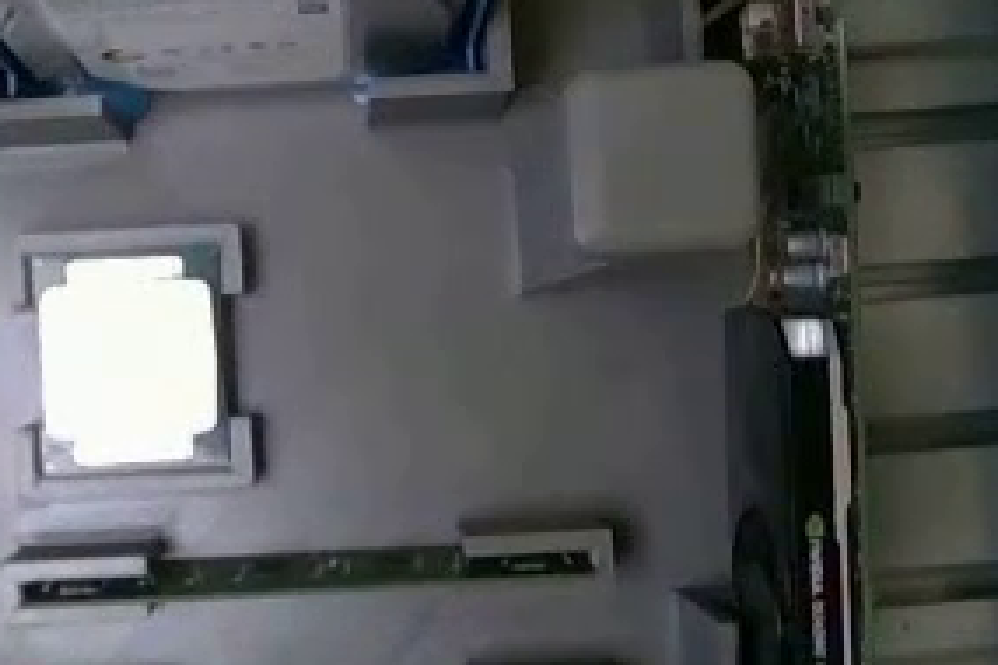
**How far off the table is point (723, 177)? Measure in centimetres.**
14.8

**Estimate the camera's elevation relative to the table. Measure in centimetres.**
35.8

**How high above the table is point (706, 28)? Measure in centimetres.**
4.6

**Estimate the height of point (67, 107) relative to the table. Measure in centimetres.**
4.8

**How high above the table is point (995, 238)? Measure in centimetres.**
0.0

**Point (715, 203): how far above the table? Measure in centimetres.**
14.8

